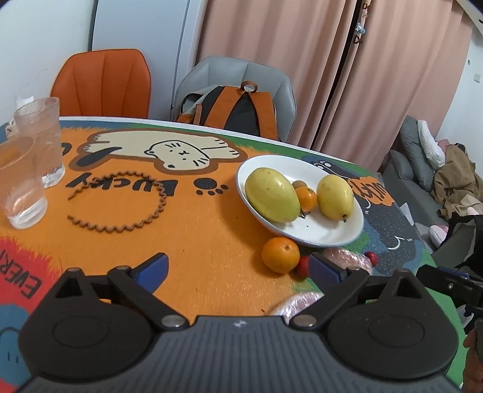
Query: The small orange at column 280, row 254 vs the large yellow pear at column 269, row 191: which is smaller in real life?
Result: small orange
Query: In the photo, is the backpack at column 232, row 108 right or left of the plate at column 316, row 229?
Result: left
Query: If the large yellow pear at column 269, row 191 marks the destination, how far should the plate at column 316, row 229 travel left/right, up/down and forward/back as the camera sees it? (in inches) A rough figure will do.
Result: left: 3, then up: 2, then back: 2
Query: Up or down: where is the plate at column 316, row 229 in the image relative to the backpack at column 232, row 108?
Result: down
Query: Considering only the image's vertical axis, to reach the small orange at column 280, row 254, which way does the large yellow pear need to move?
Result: down
